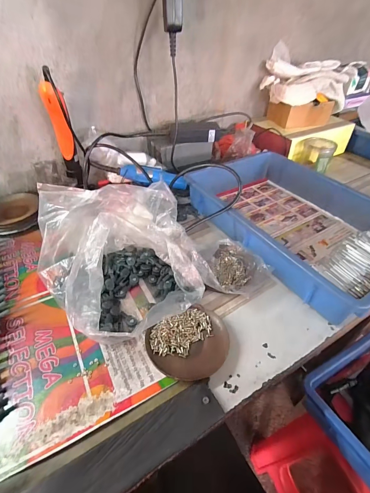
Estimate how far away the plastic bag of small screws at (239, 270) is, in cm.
47.9
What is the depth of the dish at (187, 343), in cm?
37.5
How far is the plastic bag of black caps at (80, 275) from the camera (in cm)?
44.2
